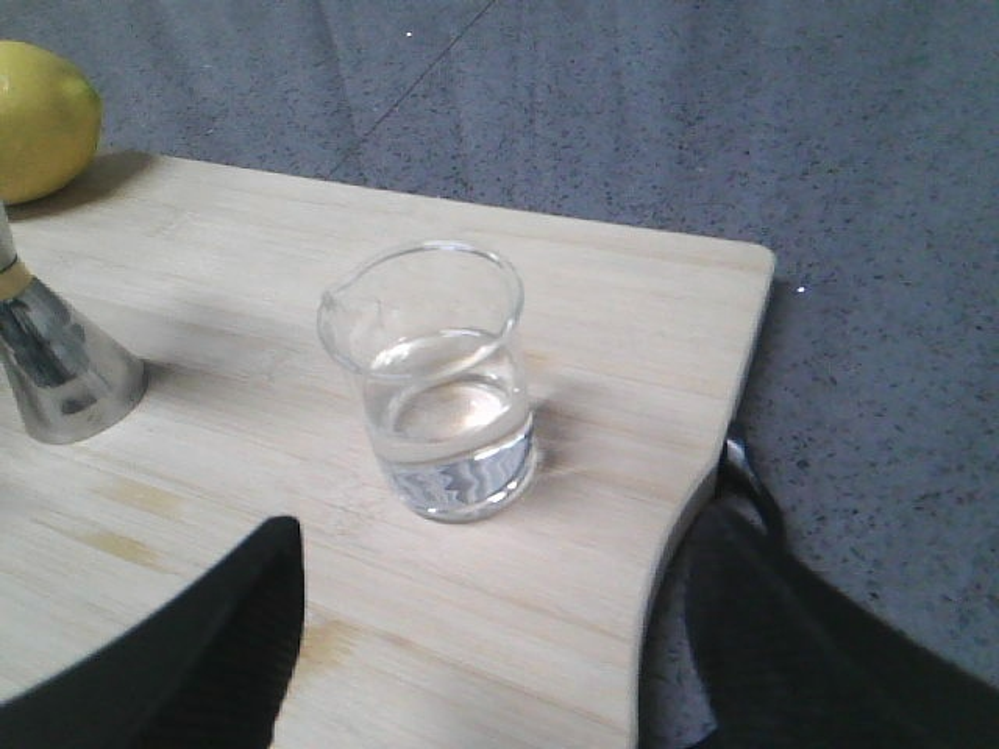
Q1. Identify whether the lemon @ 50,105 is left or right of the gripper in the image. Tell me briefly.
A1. Horizontally, the lemon @ 50,105 is offset from the gripper to the left.

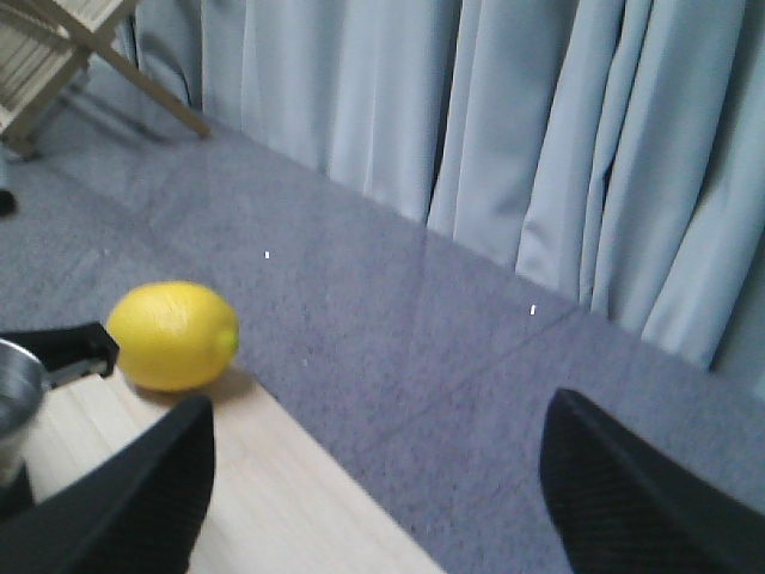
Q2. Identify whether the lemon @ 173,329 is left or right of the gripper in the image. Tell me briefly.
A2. Horizontally, the lemon @ 173,329 is offset from the gripper to the left.

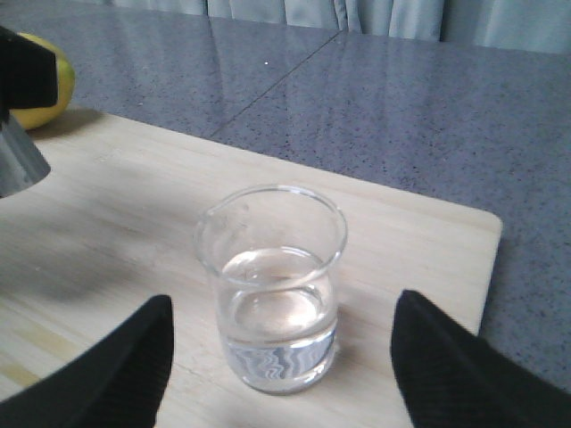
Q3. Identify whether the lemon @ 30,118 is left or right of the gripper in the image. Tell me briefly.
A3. Horizontally, the lemon @ 30,118 is offset from the gripper to the left.

